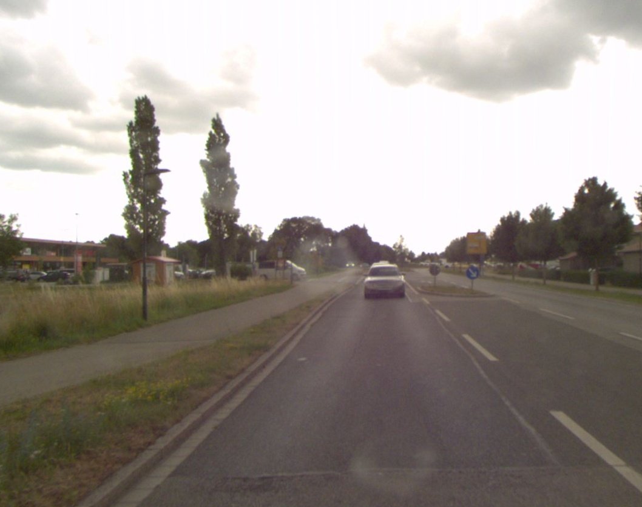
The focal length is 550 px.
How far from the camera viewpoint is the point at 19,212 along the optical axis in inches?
2227

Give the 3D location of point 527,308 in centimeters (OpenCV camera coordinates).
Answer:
(701, 186, 1790)

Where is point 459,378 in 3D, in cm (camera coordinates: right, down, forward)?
(202, 180, 773)

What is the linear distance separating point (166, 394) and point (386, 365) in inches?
148

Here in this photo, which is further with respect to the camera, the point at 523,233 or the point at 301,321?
the point at 523,233

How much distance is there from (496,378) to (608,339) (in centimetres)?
468

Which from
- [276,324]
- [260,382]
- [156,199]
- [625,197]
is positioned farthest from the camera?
[156,199]

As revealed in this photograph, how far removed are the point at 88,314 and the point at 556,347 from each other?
10710 millimetres

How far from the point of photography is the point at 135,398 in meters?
6.59

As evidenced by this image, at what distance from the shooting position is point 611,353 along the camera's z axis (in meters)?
9.04

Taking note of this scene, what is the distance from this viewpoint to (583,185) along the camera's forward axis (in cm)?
3283

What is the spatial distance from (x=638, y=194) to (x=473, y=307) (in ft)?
30.7

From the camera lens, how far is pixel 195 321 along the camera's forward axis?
16.7 metres

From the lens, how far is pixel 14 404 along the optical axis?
22.8 feet

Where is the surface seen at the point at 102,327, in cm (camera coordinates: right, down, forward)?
(-504, 175, 1353)

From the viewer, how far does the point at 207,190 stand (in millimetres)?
52292

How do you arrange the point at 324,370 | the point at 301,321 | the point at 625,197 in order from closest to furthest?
the point at 324,370, the point at 301,321, the point at 625,197

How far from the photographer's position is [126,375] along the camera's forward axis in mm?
8505

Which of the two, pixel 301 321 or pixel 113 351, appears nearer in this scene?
pixel 113 351

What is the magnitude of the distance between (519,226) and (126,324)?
156 ft

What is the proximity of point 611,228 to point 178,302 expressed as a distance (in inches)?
978

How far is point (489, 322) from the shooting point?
1439 centimetres

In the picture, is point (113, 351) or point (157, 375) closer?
point (157, 375)
